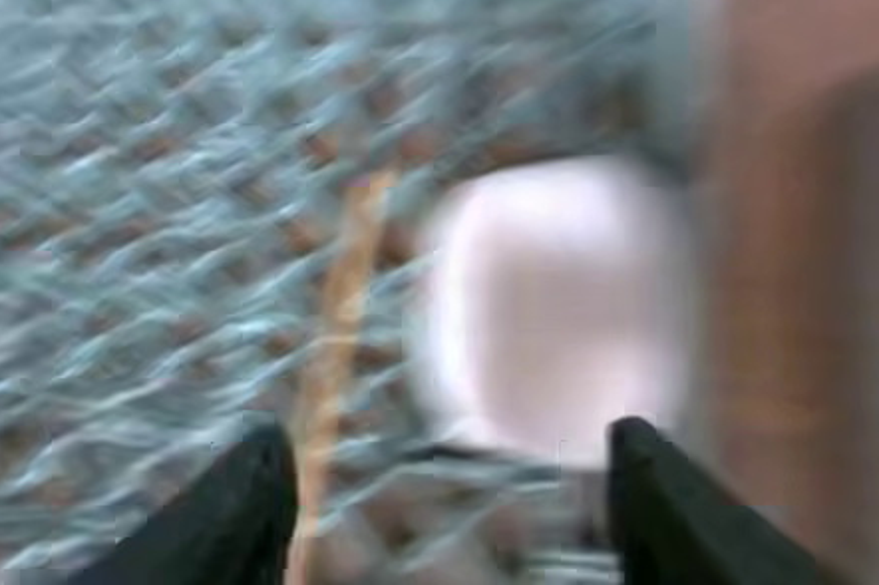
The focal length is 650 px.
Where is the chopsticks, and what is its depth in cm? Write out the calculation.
Pixel: (329, 347)
Opposite edges: (304, 368), (351, 378)
Size in the image = √((351 - 304)² + (378 - 368)²) = 48 px
Physical size ≈ 2.5 cm
Distance from the camera = focal length × physical size / size in the image = 650 × 2.5 / 48 = 33.9 cm
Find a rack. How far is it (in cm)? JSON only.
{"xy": [96, 168], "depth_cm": 39.7}
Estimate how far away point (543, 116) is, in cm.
34.4
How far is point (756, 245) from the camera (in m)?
0.302
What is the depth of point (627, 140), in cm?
33.4
